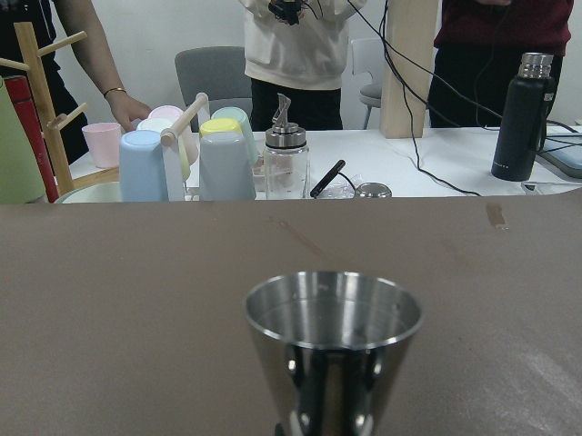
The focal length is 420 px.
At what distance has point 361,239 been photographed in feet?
1.332

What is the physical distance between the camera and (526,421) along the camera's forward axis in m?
0.227

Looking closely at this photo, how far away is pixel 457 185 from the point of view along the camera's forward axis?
0.794m

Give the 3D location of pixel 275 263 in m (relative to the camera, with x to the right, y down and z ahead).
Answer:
(-0.014, 0.038, 0.370)

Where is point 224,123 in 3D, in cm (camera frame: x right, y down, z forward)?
(-9.2, -13.2, 57.6)

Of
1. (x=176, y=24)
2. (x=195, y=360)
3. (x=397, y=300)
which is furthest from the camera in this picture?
(x=176, y=24)

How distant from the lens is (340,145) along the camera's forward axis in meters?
1.019

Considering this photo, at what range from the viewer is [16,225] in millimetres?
438

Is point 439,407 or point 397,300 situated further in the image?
point 439,407

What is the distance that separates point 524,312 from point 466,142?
81.6cm

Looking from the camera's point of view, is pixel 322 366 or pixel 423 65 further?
pixel 423 65

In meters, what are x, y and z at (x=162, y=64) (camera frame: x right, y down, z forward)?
(-0.661, -0.797, 2.163)

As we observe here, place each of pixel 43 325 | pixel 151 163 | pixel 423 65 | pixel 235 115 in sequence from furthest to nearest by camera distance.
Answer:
pixel 423 65, pixel 235 115, pixel 151 163, pixel 43 325

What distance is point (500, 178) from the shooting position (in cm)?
81.9

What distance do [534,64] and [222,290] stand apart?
0.694m

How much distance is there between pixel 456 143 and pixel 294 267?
81.0 centimetres

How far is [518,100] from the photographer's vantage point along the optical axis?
749mm

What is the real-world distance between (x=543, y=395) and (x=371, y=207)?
26.1cm

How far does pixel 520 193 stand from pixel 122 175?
663 millimetres

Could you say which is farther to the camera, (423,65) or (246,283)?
(423,65)

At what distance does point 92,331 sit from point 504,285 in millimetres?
313

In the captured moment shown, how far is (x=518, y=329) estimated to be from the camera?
0.292 m

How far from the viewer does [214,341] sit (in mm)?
285
